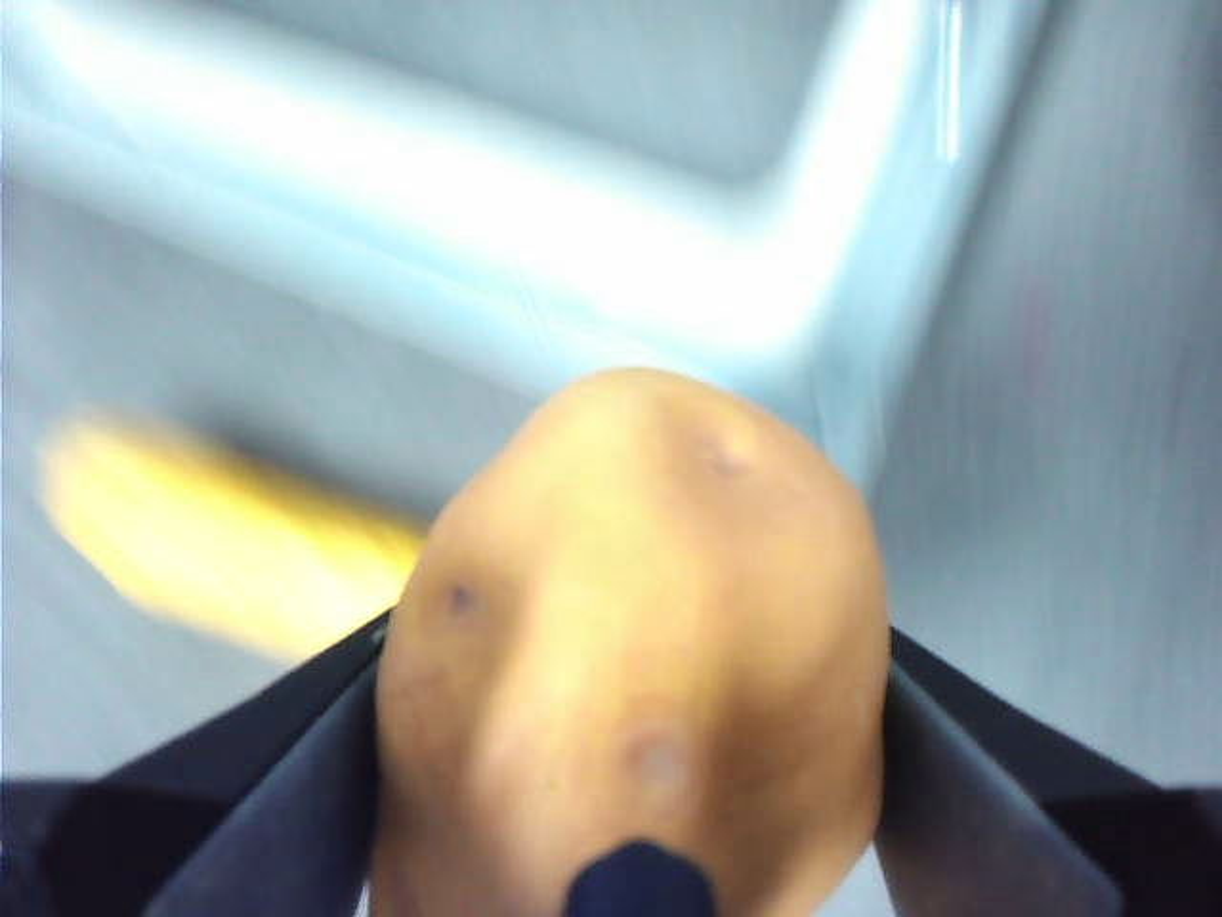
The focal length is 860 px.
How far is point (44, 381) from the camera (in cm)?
28.0
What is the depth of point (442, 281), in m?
0.256
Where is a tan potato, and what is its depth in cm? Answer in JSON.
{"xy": [638, 635], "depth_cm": 8.1}
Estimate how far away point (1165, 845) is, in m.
0.064
